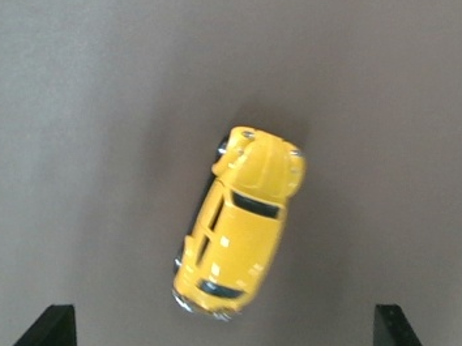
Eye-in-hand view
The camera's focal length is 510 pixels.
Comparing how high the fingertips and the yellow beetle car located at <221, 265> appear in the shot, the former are lower.
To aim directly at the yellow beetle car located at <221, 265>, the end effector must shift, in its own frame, down.
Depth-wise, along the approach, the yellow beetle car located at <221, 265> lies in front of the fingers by 10.2cm.
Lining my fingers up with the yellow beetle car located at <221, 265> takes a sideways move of 1.0cm left.
